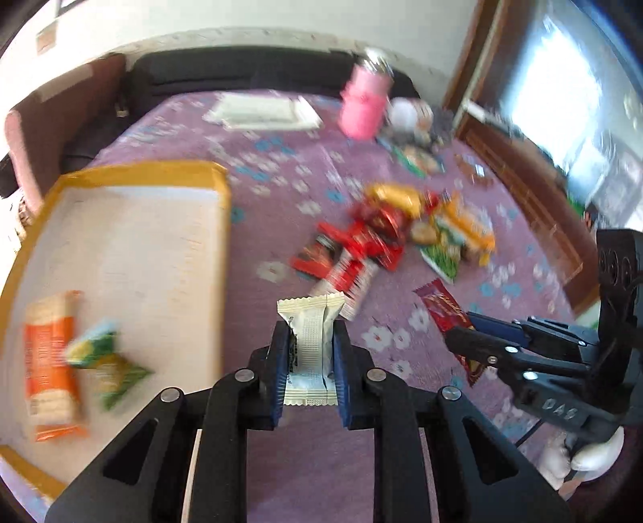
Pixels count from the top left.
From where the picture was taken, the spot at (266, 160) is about 31.8 centimetres away.
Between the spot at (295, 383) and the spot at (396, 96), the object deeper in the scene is the spot at (396, 96).
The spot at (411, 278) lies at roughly 24.2 centimetres from the camera.
